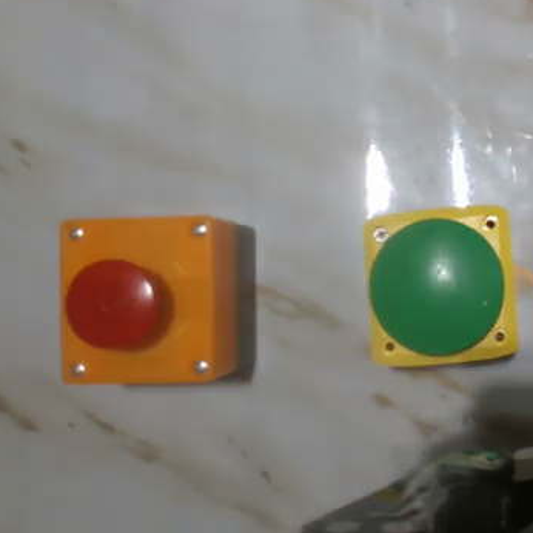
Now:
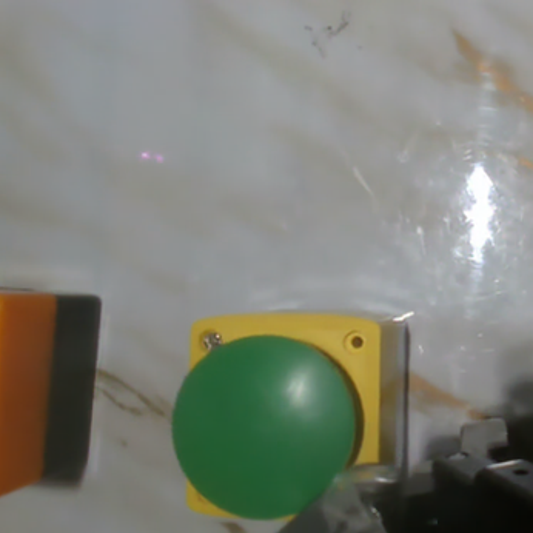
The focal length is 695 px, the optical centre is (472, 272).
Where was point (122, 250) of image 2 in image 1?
[267, 187]
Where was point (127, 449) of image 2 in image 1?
[290, 346]
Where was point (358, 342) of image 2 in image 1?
[491, 224]
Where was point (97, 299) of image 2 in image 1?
[252, 229]
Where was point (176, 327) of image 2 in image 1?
[318, 244]
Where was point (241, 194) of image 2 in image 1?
[359, 132]
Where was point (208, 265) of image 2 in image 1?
[339, 192]
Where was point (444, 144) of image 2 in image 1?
[519, 74]
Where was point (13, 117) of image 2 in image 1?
[160, 86]
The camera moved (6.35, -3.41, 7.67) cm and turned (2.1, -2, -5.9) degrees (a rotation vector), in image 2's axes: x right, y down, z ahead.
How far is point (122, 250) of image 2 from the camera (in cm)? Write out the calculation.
In image 1: (267, 187)
Lens distortion: small
With the camera's turn undone = (267, 187) rotated by (-2.1, 2, 5.9) degrees = (302, 194)
Shift in x = 302 − 122 = 180 px
Pixels from centre = 302 − 472 = -170 px
Depth = (focal length × move right − pixels from centre × move ahead) ÷ shift = (695 × 6.35 − (-170) × 7.67) ÷ 180 = (4413.25 − (-1303.9)) ÷ 180 = 5717.15 ÷ 180 = 31.8 cm
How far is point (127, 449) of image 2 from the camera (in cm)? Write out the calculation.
In image 1: (290, 346)
Lens distortion: small
With the camera's turn undone = (290, 346) rotated by (-2.1, 2, 5.9) degrees = (307, 353)
Shift in x = 307 − 127 = 180 px
Pixels from centre = 307 − 472 = -165 px
Depth = (focal length × move right − pixels from centre × move ahead) ÷ shift = (695 × 6.35 − (-165) × 7.67) ÷ 180 = (4413.25 − (-1265.55)) ÷ 180 = 5678.8 ÷ 180 = 31.5 cm
